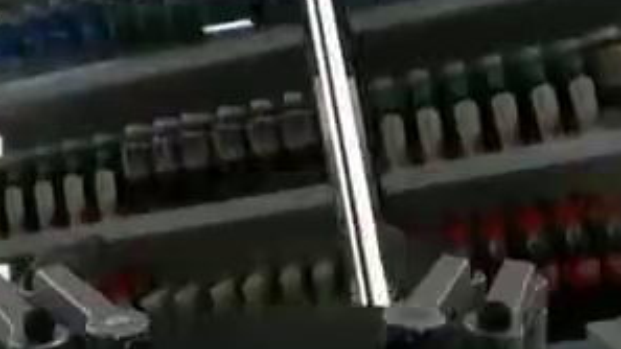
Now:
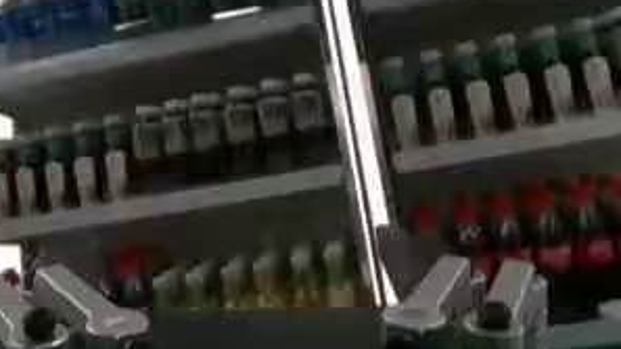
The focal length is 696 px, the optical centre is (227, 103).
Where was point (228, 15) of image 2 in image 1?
[219, 34]
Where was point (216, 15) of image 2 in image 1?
[206, 34]
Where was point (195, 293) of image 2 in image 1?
[186, 312]
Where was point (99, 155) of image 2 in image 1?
[88, 174]
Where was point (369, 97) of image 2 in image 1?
[357, 116]
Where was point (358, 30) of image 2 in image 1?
[347, 50]
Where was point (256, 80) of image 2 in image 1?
[246, 99]
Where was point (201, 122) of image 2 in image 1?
[191, 141]
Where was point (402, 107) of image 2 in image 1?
[391, 126]
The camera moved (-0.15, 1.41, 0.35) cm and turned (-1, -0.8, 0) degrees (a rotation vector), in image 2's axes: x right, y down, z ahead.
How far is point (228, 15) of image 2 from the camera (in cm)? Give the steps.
Same point in image 1: (219, 34)
Lens distortion: small
With the camera's turn undone = (219, 34) rotated by (1, 0.8, 0) degrees = (229, 22)
Shift in y = 22 − 15 = 7 px, too small to triangulate
Depth by eye ≈ 156.2 cm
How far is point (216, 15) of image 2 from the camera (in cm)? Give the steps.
Same point in image 1: (206, 34)
Lens distortion: small
With the camera's turn undone = (206, 34) rotated by (1, 0.8, 0) degrees = (216, 22)
Shift in y = 22 − 15 = 7 px, too small to triangulate
Depth by eye ≈ 157.0 cm
